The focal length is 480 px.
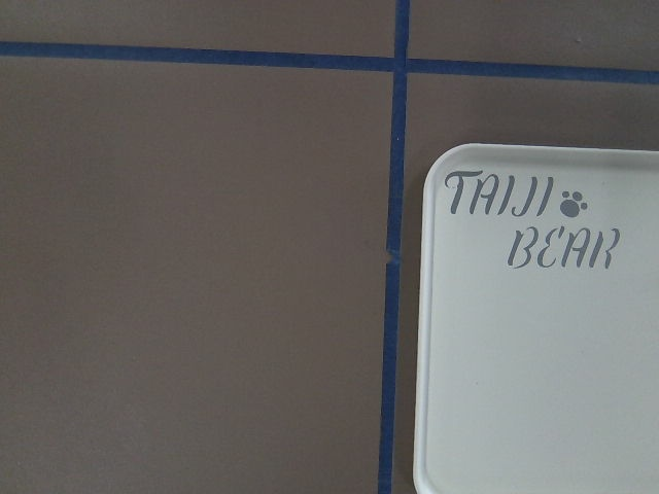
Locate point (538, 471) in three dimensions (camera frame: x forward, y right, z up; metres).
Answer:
(0.350, 0.152, -0.163)

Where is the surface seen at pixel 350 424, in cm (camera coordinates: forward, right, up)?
(34.8, 1.5, -12.7)

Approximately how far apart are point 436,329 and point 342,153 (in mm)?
143

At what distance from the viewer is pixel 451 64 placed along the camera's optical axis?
0.341m

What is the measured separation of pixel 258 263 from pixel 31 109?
0.192 m

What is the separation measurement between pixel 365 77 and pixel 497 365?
0.749 feet

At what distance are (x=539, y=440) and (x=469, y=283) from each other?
0.127 meters

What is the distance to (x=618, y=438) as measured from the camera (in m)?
0.352

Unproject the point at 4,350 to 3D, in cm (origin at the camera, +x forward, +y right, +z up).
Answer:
(34.0, -23.2, -7.2)

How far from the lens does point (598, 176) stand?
13.60 inches

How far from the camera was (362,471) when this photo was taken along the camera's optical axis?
34.9cm

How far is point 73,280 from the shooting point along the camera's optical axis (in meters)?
0.339

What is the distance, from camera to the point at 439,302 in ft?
1.131

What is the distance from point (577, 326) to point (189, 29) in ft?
1.146

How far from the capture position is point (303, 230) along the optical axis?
0.343 m

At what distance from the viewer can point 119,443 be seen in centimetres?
34.4

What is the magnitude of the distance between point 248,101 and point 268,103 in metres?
0.014

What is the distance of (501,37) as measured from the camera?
0.342 meters
